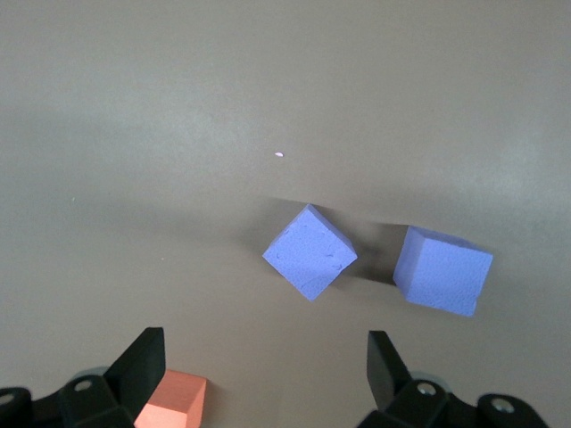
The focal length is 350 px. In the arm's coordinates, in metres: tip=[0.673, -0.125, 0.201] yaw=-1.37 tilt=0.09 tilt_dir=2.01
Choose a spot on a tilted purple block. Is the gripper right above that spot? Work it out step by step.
Tilted purple block: at (310, 252)
Spot straight below the gripper: (290, 270)
Error right in the picture ≈ 0.018 m
Error up in the picture ≈ 0.016 m
Picture right, in the arm's axes = (cos(yaw), sin(yaw)) = (cos(-1.37), sin(-1.37)) = (0.199, -0.980)
Picture up, in the arm's axes = (-sin(yaw), cos(yaw)) = (0.980, 0.199)
Move = error right × picture right + error up × picture up = 0.018 × (0.199, -0.980) + 0.016 × (0.980, 0.199) = (0.019, -0.014) m
Target = tip + move = (0.673, -0.125) + (0.019, -0.014) = (0.692, -0.139) m
Length of the move = √(0.019² + (-0.014)²) = 0.024 m
Lined up (within 0.02 m)? 0.024 ≥ 0.02, so no
